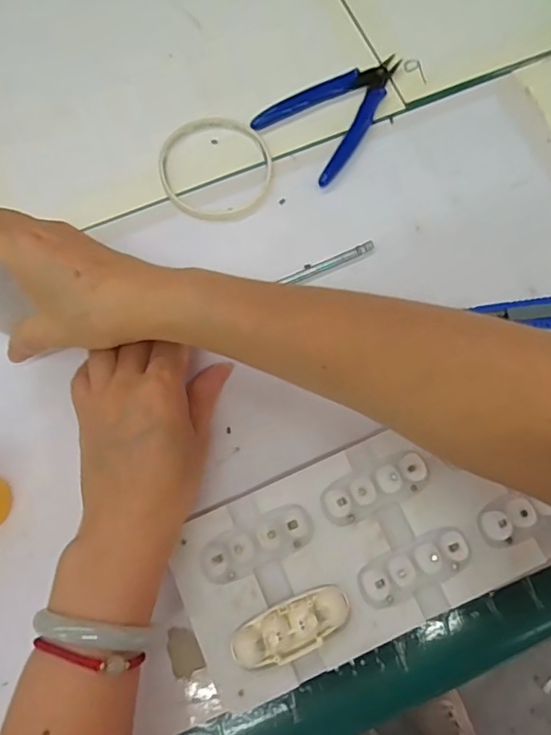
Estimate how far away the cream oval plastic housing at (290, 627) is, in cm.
27.3
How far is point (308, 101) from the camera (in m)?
0.386
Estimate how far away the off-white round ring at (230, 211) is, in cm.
37.7
